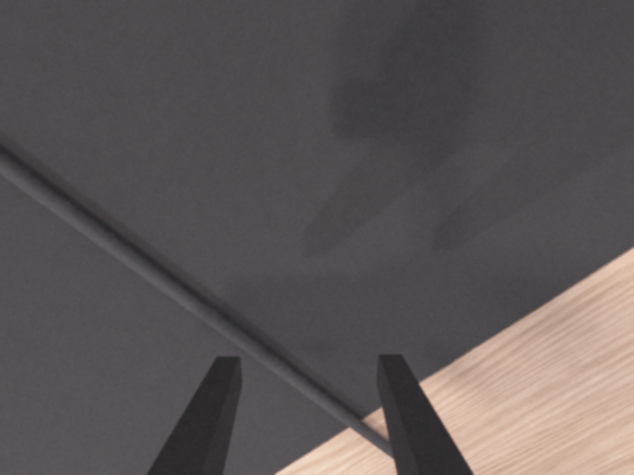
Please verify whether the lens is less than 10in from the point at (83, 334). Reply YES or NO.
YES

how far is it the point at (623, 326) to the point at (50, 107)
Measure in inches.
9.6in

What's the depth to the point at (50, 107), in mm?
108mm

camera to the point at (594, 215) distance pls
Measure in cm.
13.5cm

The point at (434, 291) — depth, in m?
0.143m

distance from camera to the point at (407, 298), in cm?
14.4cm

